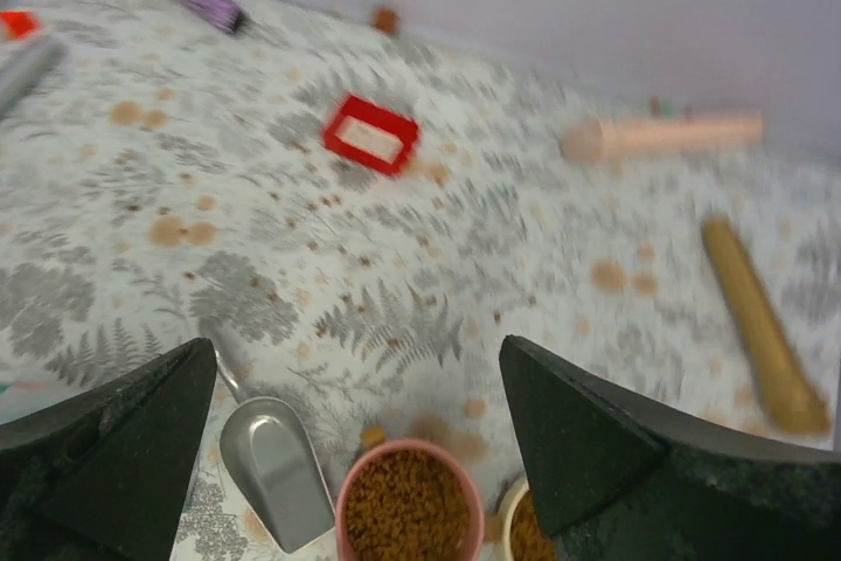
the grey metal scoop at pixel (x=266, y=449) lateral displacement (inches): 3.6 left
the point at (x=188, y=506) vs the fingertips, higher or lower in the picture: lower
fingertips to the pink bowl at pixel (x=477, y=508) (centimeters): 34.1
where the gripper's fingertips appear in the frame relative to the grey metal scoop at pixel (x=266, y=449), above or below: above
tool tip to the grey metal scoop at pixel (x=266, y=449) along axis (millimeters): 114
